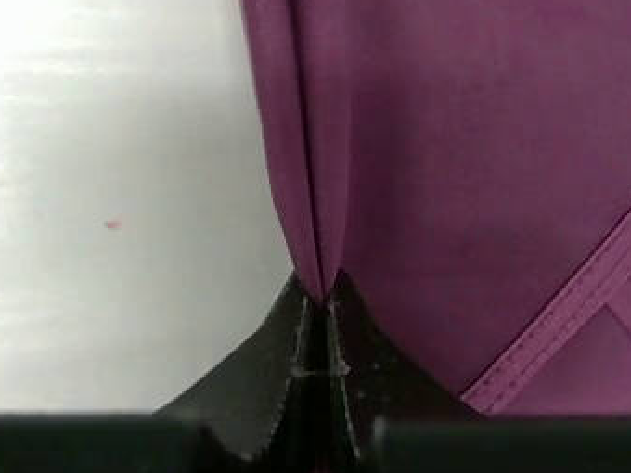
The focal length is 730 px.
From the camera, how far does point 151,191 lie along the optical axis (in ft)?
0.452

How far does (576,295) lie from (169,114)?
0.103 meters

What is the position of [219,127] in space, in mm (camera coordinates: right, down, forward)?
(-18, -21, 137)

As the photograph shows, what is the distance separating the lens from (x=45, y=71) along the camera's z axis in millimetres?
125

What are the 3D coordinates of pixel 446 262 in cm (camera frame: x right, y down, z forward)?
(2.9, 0.6, 15.9)

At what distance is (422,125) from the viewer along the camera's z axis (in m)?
0.148

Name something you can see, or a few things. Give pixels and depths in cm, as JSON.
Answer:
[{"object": "cloth", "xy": [535, 17], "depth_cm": 14.9}]

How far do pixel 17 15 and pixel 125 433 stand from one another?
108 millimetres

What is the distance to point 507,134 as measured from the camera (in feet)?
0.508

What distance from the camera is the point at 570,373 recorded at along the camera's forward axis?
7.04 inches

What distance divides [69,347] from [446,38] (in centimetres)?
9.7

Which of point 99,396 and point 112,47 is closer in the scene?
point 112,47

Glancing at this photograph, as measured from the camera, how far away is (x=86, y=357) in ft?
0.476

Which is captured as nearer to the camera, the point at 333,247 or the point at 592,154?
the point at 333,247

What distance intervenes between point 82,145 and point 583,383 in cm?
13.1

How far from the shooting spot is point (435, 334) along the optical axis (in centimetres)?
16.3

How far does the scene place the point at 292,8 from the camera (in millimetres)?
134
